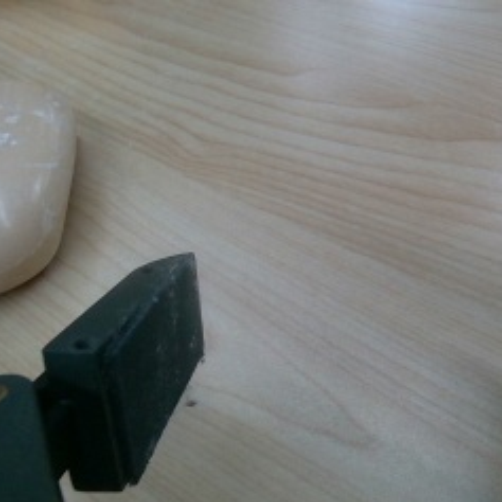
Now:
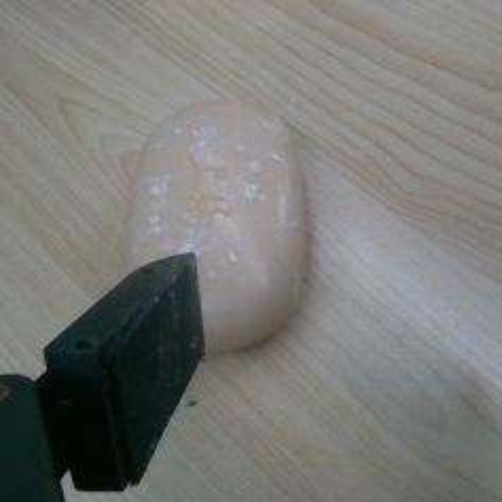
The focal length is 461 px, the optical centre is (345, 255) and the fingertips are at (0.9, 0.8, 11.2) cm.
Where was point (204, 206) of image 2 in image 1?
out of view
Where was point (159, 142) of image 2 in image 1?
out of view
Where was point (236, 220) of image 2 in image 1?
out of view
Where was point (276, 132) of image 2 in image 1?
[47, 98]
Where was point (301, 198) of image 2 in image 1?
[70, 152]
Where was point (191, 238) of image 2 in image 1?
out of view
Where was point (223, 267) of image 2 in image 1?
out of view
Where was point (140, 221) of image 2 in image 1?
out of view
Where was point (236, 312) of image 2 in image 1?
out of view
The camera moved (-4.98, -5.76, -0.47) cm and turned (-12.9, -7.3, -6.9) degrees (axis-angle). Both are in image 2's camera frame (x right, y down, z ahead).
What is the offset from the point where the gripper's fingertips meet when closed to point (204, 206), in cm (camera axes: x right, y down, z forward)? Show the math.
Same point in image 1: out of view, so can't triangulate
Depth by eye ≈ 13.8 cm
Right of the camera = (x - centre x) · depth / focal length = (204 - 345) · 13.8 / 461 = -4.2 cm
Down from the camera = (y - centre y) · depth / focal length = (206 - 255) · 13.8 / 461 = -1.5 cm
Offset = (right, down, depth) - fingertips = (-4.2, -1.5, 13.8) - (0.9, 0.8, 11.2) = (-5.1, -2.3, 2.6) cm
Is that point where the fingertips would close? no
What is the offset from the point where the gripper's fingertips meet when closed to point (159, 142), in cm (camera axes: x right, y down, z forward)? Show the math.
Same point in image 1: out of view, so can't triangulate
Depth by eye ≈ 15.2 cm
Right of the camera = (x - centre x) · depth / focal length = (159 - 345) · 15.2 / 461 = -6.1 cm
Down from the camera = (y - centre y) · depth / focal length = (142 - 255) · 15.2 / 461 = -3.7 cm
Offset = (right, down, depth) - fingertips = (-6.1, -3.7, 15.2) - (0.9, 0.8, 11.2) = (-7.0, -4.5, 4.0) cm
Is that point where the fingertips would close? no
